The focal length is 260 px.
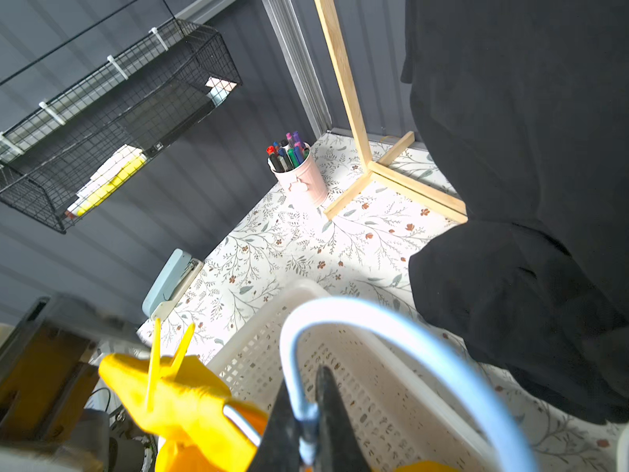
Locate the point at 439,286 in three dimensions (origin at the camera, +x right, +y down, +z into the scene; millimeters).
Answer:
(177, 67, 377)

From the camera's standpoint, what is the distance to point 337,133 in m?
0.770

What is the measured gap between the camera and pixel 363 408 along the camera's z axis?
34.5 cm

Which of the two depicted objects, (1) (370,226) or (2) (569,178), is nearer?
(2) (569,178)

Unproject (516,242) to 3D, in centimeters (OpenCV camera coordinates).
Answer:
(22.5, 0.7, 29.7)

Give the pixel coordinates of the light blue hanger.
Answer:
(395, 318)

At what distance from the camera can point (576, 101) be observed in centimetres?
17.1

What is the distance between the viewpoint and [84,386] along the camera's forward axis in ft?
0.688

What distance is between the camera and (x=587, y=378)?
25.9cm

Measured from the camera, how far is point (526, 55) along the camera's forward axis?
0.639ft

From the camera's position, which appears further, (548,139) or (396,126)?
(396,126)

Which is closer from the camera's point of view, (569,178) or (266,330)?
(569,178)

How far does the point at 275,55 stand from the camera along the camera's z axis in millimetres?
645

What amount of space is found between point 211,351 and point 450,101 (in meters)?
0.522

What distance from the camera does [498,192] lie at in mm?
305

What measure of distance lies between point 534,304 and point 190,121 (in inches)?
20.93

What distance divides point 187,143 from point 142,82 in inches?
5.18

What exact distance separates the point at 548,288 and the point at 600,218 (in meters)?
0.110
